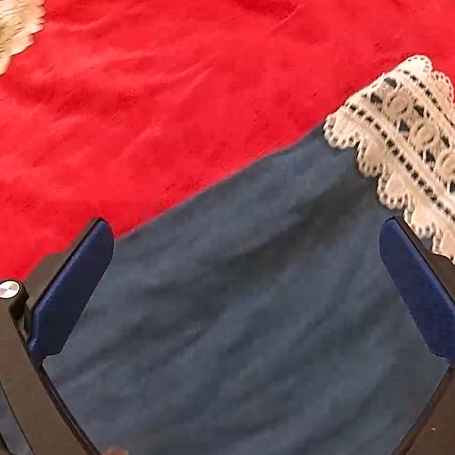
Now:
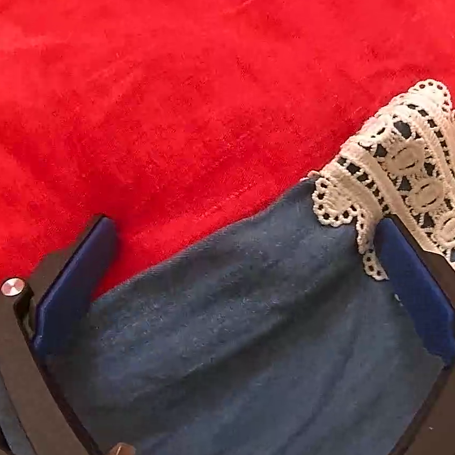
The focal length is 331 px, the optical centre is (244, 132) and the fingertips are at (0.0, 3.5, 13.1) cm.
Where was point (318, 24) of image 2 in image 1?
[338, 33]
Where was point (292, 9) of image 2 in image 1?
[317, 23]
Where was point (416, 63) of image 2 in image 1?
[414, 51]
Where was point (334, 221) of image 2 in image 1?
[341, 145]
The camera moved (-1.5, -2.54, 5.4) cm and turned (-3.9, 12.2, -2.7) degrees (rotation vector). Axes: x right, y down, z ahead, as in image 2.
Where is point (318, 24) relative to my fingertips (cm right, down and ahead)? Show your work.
Match in image 1: (338, 33)
Lens distortion: small
With the camera's turn undone = (338, 33) rotated by (3.9, -12.2, 2.7) degrees = (271, 15)
Shift in x = 271 − 318 = -47 px
Pixels from centre = 271 − 244 = 27 px
Depth = (focal length × move right − pixels from centre × move ahead) / shift = (331 × (-1.5) − 27 × 5.4) / (-47) = (-496.5 − 145.8) / (-47) = -642.3 / (-47) = 13.7 cm
Right of the camera ≈ 3.2 cm
Down from the camera ≈ -4.7 cm
Offset = (right, down, depth) − fingertips = (3.2, -4.7, 13.7) − (0.0, 3.5, 13.1) = (3.2, -8.2, 0.6) cm
Between the fingers? no
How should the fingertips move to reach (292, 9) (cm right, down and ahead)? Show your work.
Match in image 1: (317, 23)
Lens distortion: small
With the camera's turn undone = (317, 23) rotated by (3.9, -12.2, 2.7) degrees = (252, 2)
Shift in x = 252 − 292 = -40 px
Pixels from centre = 252 − 244 = 8 px
Depth = (focal length × move right − pixels from centre × move ahead) / shift = (331 × (-1.5) − 8 × 5.4) / (-40) = (-496.5 − 43.2) / (-40) = -539.7 / (-40) = 13.5 cm
Right of the camera ≈ 2.1 cm
Down from the camera ≈ -5.3 cm
Offset = (right, down, depth) − fingertips = (2.1, -5.3, 13.5) − (0.0, 3.5, 13.1) = (2.1, -8.8, 0.4) cm
Between the fingers? no
